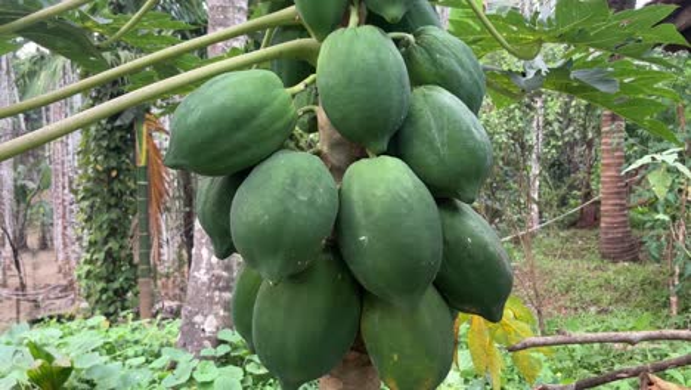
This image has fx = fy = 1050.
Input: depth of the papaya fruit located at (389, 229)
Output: 1.474 m.
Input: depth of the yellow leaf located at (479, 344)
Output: 1.914 m.
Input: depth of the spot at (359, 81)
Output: 1.501 m.
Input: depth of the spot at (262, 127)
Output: 1.509 m.
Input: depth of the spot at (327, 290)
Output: 1.497 m.
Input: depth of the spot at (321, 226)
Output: 1.477 m.
